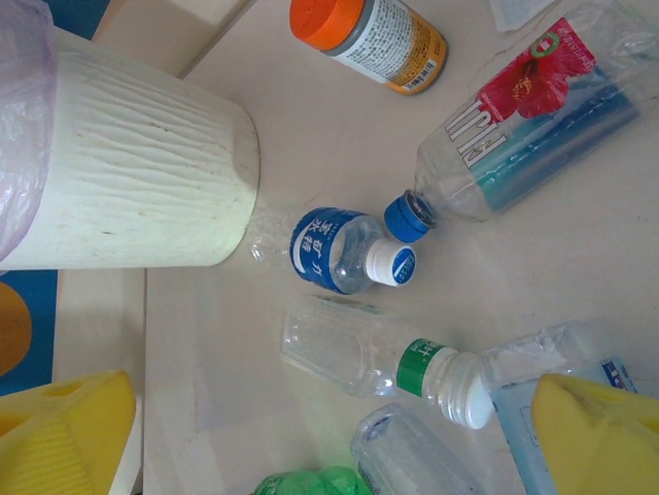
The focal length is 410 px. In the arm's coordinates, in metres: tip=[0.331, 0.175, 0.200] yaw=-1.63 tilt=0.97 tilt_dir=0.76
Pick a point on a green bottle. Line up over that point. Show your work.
Green bottle: pixel (337, 480)
Where the gripper would land: (548, 349)
Gap right in the image ≈ -0.159 m
Gap up in the image ≈ -0.110 m
Image right, in the arm's axes = (cos(yaw), sin(yaw)) = (cos(-1.63), sin(-1.63)) = (-0.059, -0.998)
Image up, in the arm's axes = (-sin(yaw), cos(yaw)) = (0.998, -0.059)
Move = gap right × image right + gap up × image up = -0.159 × (-0.059, -0.998) + (-0.110) × (0.998, -0.059) = (-0.100, 0.165) m
Target = tip + move = (0.331, 0.175) + (-0.100, 0.165) = (0.231, 0.340) m
Distance to move = √((-0.100)² + 0.165²) = 0.193 m
Lined up before the move (within 0.02 m)? 0.193 ≥ 0.02, so no
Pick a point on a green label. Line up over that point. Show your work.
Green label: pixel (417, 356)
Where the gripper would land: (548, 349)
Gap right in the image ≈ -0.078 m
Gap up in the image ≈ -0.011 m
Image right, in the arm's axes = (cos(yaw), sin(yaw)) = (cos(-1.63), sin(-1.63)) = (-0.059, -0.998)
Image up, in the arm's axes = (-sin(yaw), cos(yaw)) = (0.998, -0.059)
Move = gap right × image right + gap up × image up = -0.078 × (-0.059, -0.998) + (-0.011) × (0.998, -0.059) = (-0.006, 0.078) m
Target = tip + move = (0.331, 0.175) + (-0.006, 0.078) = (0.325, 0.253) m
Distance to move = √((-0.006)² + 0.078²) = 0.078 m
Lined up before the move (within 0.02 m)? 0.078 ≥ 0.02, so no
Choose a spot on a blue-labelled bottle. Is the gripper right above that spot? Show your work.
Blue-labelled bottle: pixel (584, 81)
Where the gripper would land: (548, 349)
Gap right in the image ≈ 0.024 m
Gap up in the image ≈ 0.122 m
Image right, in the arm's axes = (cos(yaw), sin(yaw)) = (cos(-1.63), sin(-1.63)) = (-0.059, -0.998)
Image up, in the arm's axes = (-sin(yaw), cos(yaw)) = (0.998, -0.059)
Move = gap right × image right + gap up × image up = 0.024 × (-0.059, -0.998) + 0.122 × (0.998, -0.059) = (0.120, -0.031) m
Target = tip + move = (0.331, 0.175) + (0.120, -0.031) = (0.451, 0.144) m
Distance to move = √(0.120² + (-0.031)²) = 0.124 m
Lined up (within 0.02 m)? 0.124 ≥ 0.02, so no
